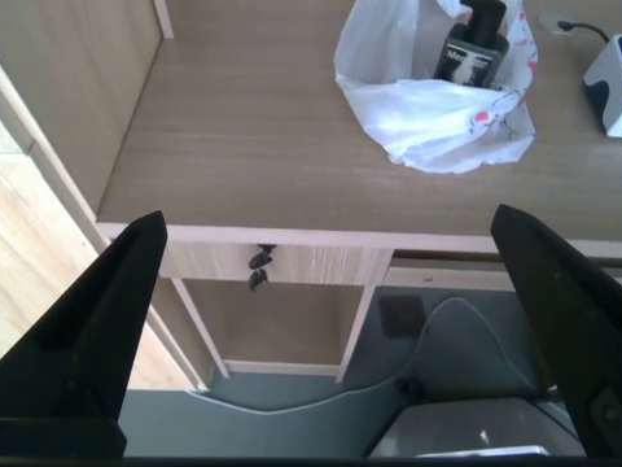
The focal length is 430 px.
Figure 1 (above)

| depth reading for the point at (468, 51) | 46.7 centimetres |
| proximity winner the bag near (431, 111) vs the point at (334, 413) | The bag near (431, 111) |
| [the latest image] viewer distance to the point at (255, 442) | 97.7 centimetres |
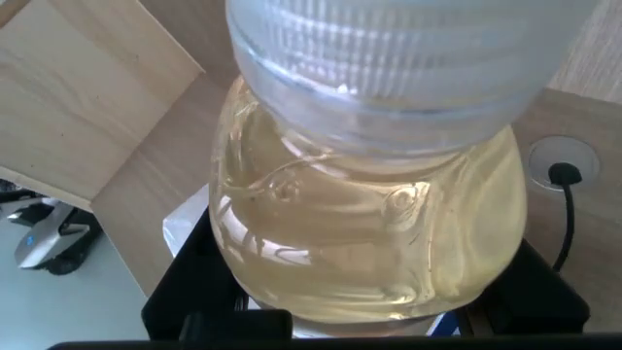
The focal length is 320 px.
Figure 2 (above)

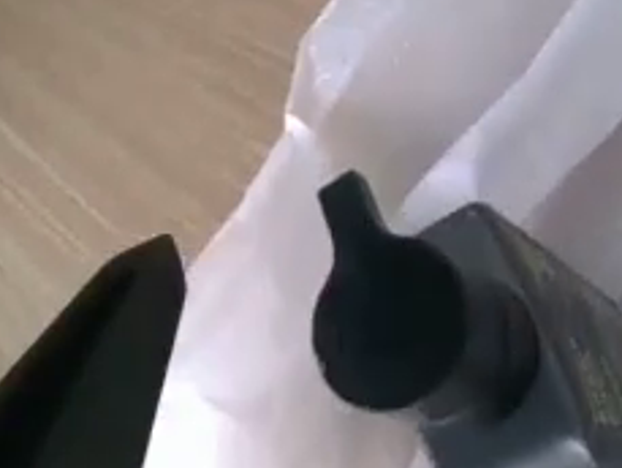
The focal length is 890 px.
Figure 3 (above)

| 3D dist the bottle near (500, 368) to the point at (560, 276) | 6.1 centimetres |
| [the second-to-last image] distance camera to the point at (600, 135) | 30.7 centimetres |
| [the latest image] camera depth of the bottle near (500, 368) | 15.7 centimetres |
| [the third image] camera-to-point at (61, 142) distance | 44.2 centimetres |
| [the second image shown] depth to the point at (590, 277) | 25.8 centimetres |
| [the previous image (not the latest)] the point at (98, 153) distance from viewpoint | 56.4 centimetres |
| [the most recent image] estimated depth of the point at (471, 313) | 14.5 centimetres |
